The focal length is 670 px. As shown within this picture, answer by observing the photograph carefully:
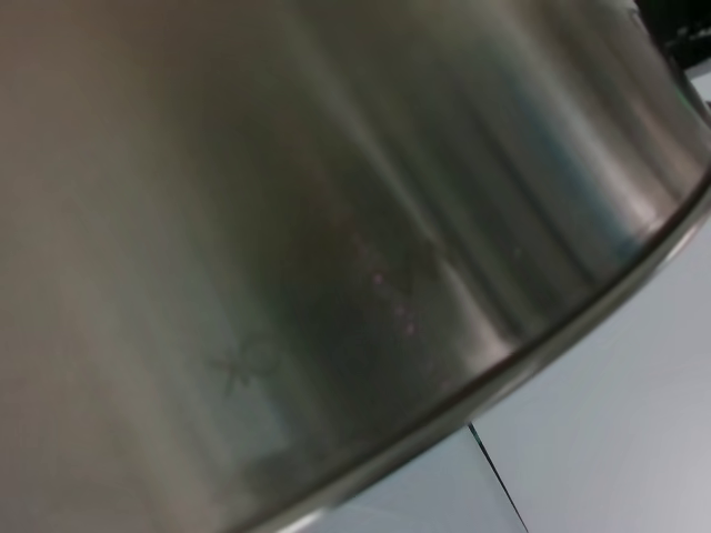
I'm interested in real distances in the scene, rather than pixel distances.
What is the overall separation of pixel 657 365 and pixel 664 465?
0.103m

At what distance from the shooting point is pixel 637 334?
26.86 inches

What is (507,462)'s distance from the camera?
724 millimetres

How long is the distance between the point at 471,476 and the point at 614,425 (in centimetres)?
15.9

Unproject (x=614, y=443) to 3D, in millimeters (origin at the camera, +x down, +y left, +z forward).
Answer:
(180, -258, 696)

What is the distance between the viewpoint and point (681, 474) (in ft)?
2.236

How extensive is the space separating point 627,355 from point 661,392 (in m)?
0.049

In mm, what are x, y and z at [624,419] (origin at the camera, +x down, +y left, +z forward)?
(154, -267, 692)

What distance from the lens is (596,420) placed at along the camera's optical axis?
27.54 inches

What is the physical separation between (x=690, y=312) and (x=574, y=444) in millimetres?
177

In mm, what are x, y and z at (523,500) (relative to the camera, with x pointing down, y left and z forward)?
(248, -171, 723)

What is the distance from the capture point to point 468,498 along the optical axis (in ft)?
2.382

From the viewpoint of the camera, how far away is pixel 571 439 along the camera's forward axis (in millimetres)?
707

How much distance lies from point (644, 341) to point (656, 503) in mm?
167

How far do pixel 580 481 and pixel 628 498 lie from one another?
4.8 centimetres

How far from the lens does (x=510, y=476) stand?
724 mm

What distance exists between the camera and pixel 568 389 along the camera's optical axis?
70.1 centimetres

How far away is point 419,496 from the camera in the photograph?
713 millimetres
